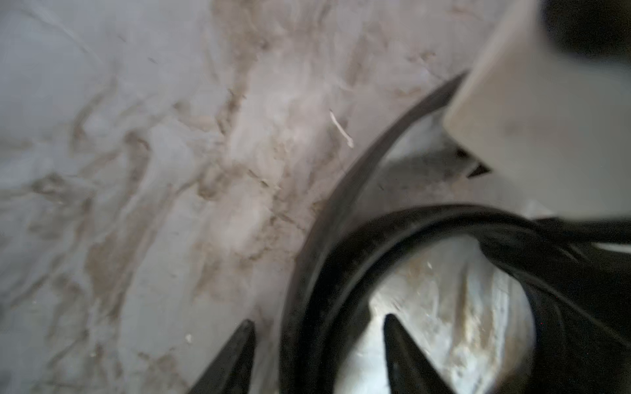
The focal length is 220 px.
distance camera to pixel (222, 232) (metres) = 0.096
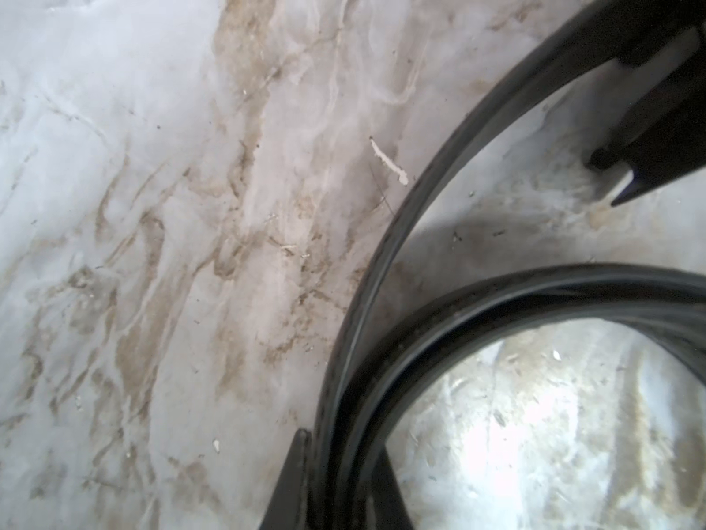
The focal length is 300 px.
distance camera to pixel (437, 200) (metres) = 0.099
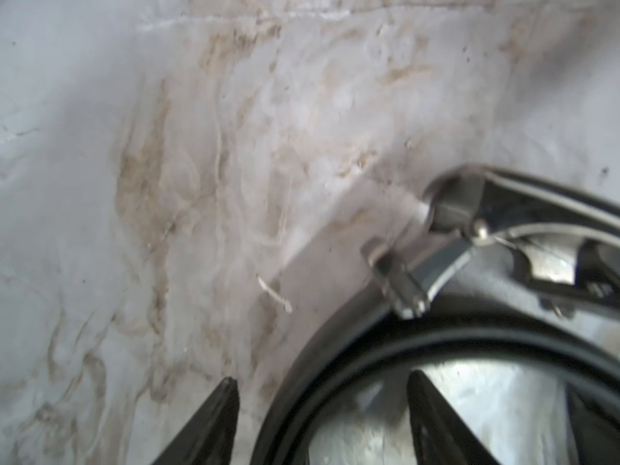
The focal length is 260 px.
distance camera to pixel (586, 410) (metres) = 0.081
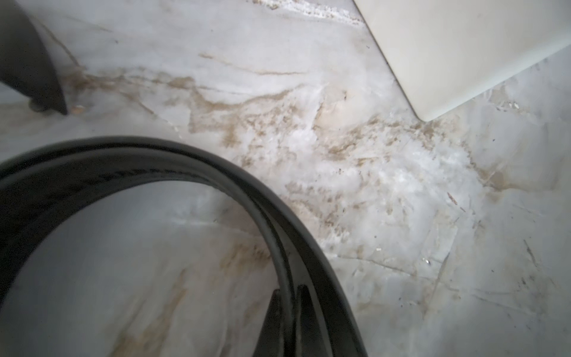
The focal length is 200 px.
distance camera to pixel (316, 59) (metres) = 0.123
